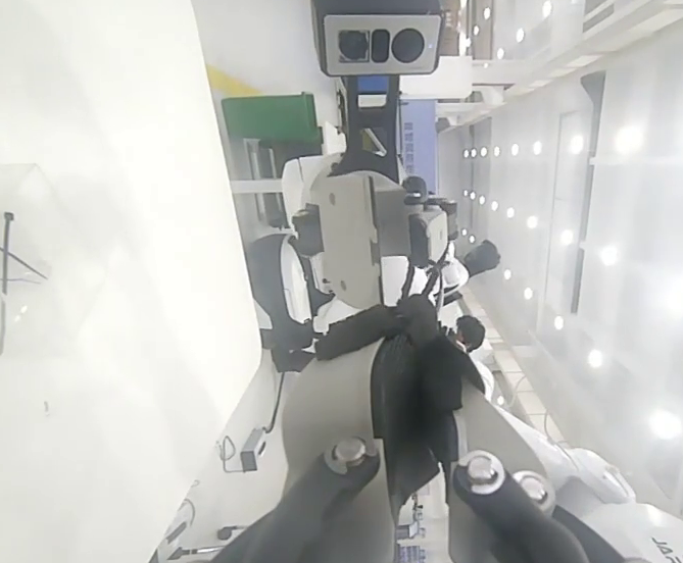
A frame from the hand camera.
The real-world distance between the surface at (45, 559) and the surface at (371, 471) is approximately 39.7 cm.
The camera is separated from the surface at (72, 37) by 49.4 cm.
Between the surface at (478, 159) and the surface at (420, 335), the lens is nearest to the surface at (420, 335).
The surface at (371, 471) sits 8.5 cm from the camera.
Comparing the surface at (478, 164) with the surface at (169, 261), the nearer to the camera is the surface at (169, 261).
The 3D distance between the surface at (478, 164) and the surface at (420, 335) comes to 791.9 cm.
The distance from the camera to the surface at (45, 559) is 36.2 cm.
